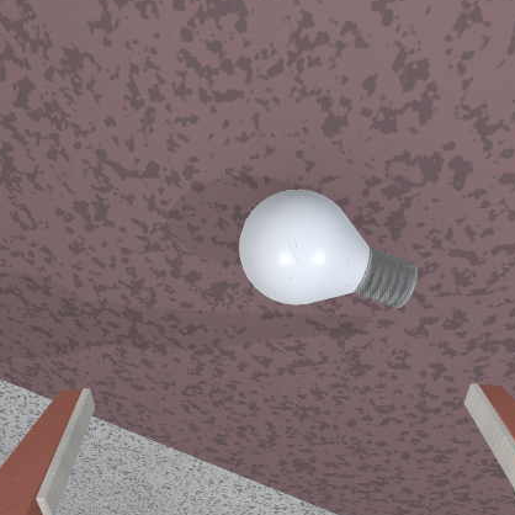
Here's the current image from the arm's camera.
How far away along the pointing direction is the bulb near (317, 254) from the gripper fingertips in metres? Leave out the unit.
Answer: 0.007
Camera distance of the spot at pixel (472, 488) in metres? Leave out the unit.
Answer: 0.205
Robot, how far forward along the gripper's axis is the spot at pixel (350, 502) from your fingertips in metres? Leave out the unit.
Answer: 0.055
